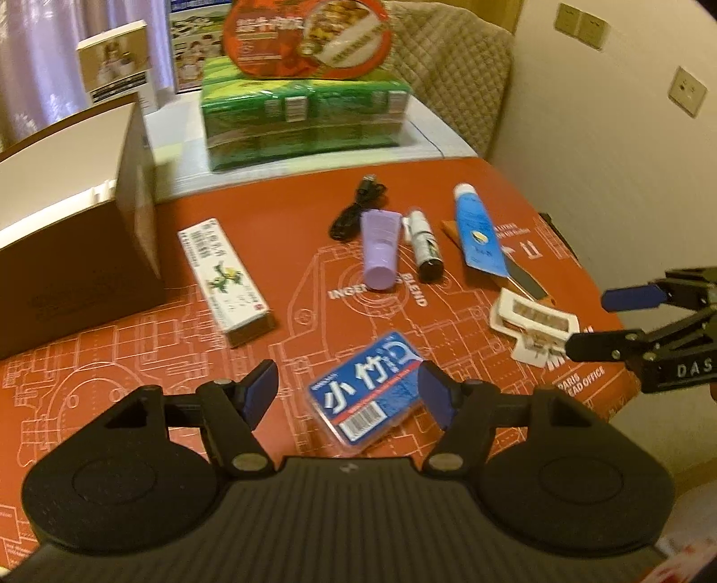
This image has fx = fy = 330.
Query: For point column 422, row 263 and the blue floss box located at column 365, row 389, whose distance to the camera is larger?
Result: Point column 422, row 263 is further.
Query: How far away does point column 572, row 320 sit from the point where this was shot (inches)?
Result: Somewhere near 10.1 in.
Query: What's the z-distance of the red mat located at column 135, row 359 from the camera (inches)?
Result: Approximately 9.1 in.
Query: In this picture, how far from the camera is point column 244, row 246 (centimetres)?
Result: The depth is 31.9 cm.
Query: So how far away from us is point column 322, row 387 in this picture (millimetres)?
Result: That's 205 mm.
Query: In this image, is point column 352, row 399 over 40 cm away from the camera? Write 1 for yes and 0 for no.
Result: 0
